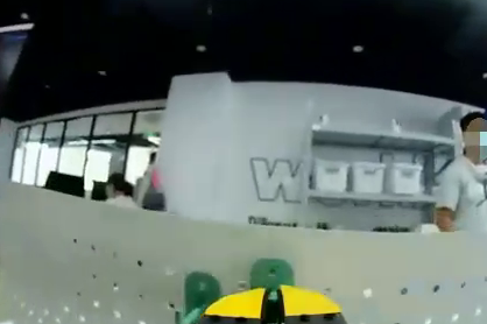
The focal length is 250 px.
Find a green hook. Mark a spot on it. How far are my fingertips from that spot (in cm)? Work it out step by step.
Where the fingertips would meet: at (293, 273), depth ≈ 12.8 cm
Green hook: at (272, 275), depth ≈ 13.0 cm
Forward = object depth - fingertip depth = 13.0 - 12.8 = 0.2 cm
Right of the fingertips ≈ -1.2 cm
Down from the fingertips ≈ 0.2 cm
Distance = √(forward² + right² + down²) = √(0.2² + (-1.2)² + 0.2²) = 1.2 cm
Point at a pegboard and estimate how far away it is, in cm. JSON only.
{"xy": [420, 293], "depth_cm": 12.7}
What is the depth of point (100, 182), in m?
3.30
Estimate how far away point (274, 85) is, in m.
2.82
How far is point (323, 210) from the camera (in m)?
2.45
